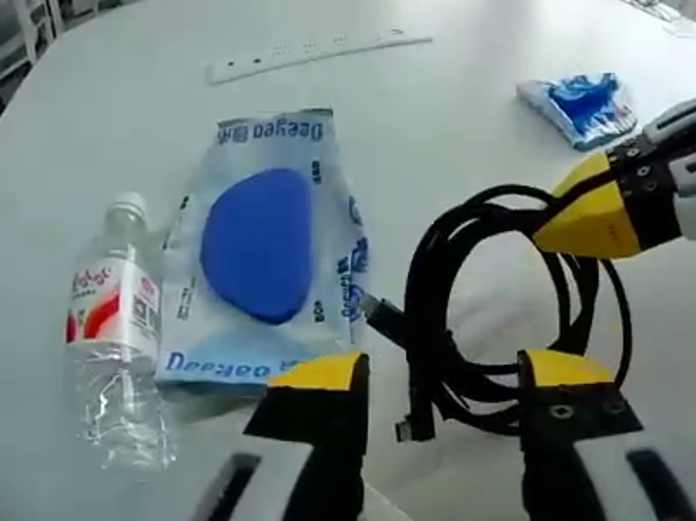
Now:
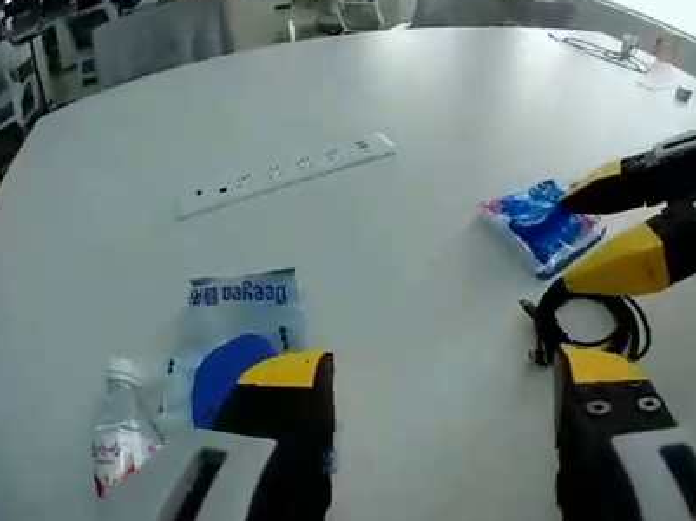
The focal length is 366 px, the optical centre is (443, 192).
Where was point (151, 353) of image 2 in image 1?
[164, 197]
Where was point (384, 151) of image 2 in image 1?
[419, 38]
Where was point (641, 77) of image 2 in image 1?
[665, 24]
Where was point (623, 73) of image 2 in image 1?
[648, 19]
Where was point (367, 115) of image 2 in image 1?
[401, 12]
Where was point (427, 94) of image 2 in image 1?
[460, 3]
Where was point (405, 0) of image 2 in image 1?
out of view
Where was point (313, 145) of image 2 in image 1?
[349, 30]
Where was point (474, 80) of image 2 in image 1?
out of view
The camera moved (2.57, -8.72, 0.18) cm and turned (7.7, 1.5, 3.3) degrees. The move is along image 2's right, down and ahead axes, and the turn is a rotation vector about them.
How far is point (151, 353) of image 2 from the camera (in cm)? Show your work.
In image 1: (164, 197)
Lens distortion: too large to triangulate
Estimated depth: about 21.0 cm
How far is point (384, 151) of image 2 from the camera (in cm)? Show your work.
In image 1: (419, 38)
Lens distortion: too large to triangulate
Estimated depth: about 48.5 cm
